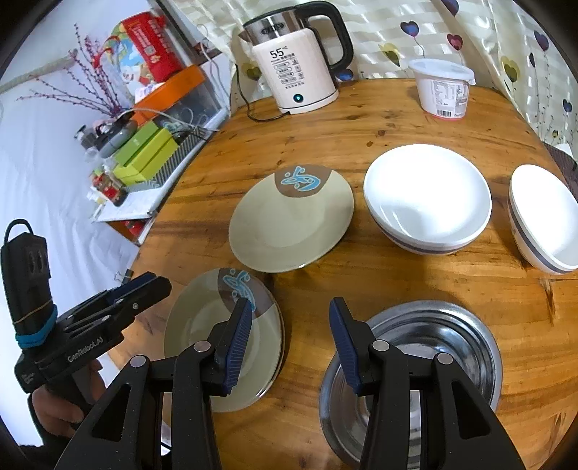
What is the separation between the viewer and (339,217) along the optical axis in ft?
0.72

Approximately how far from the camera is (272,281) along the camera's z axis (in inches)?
9.06

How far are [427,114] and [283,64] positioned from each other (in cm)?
27.9

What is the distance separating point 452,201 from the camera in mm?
163

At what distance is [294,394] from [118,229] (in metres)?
1.20

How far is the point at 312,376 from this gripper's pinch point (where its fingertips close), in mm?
85

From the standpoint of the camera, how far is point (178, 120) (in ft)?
1.81

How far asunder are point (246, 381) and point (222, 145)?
475mm

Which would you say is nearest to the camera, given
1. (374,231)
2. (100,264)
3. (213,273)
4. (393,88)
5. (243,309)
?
(243,309)

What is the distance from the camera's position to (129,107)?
25.29 inches

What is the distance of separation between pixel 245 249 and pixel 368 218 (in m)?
0.14

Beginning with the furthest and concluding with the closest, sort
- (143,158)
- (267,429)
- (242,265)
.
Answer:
(143,158) → (242,265) → (267,429)

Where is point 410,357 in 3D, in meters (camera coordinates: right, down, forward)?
(0.048, 0.044, 0.070)

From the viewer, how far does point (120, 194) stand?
603 millimetres

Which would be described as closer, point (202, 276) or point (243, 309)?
point (243, 309)

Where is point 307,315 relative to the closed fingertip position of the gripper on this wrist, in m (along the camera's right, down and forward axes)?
(0.017, 0.027, 0.068)

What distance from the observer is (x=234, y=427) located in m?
0.16

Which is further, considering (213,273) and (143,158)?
(143,158)

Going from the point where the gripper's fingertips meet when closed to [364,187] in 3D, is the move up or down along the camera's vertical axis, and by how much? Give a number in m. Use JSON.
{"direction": "up", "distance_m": 0.084}

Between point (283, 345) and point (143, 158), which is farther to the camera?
point (143, 158)

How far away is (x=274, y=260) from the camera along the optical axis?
0.738 ft

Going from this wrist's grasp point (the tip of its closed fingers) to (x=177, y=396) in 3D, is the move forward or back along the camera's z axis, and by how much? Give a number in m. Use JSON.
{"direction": "back", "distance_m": 0.080}

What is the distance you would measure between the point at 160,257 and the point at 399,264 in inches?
13.96

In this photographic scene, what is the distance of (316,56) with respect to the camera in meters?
0.31

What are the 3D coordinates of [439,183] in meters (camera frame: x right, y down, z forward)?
(0.142, -0.058, 0.167)

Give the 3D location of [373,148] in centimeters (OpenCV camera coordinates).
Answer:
(12.0, -13.7, 27.6)

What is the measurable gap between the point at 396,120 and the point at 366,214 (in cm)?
20.8
